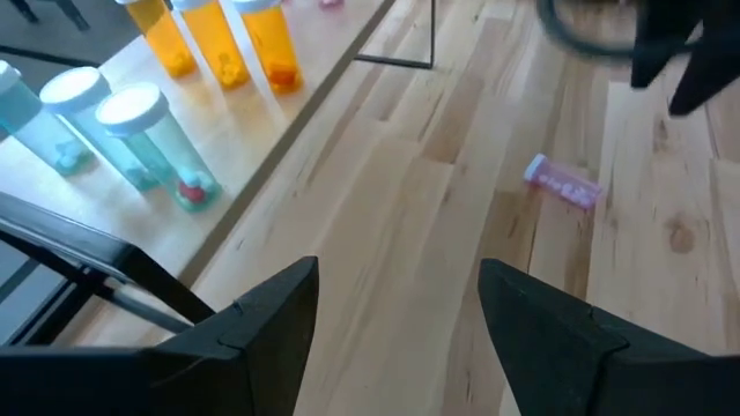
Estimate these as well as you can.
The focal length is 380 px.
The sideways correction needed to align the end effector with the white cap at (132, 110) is 11 cm left.
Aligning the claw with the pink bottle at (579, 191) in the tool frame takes 18 cm right and 4 cm down.
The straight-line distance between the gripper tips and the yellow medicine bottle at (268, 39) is 18 cm.
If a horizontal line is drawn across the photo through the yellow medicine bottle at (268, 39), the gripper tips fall below it.
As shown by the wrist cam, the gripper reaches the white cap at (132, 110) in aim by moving up.
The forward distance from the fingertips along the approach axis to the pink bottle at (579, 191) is 23 cm.
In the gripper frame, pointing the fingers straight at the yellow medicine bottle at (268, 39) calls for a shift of 7 cm left and 8 cm up.
